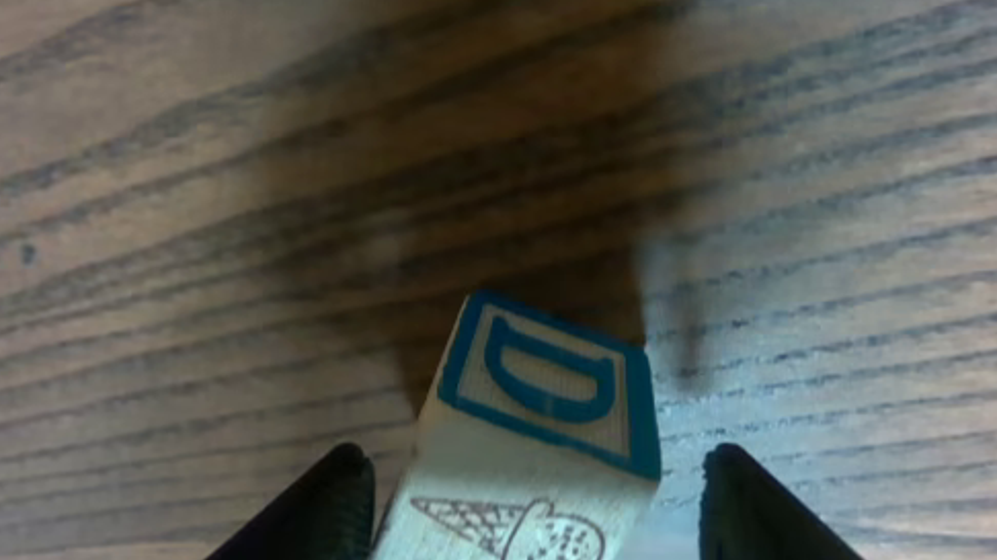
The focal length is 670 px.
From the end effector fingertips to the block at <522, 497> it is 1.6 centimeters.
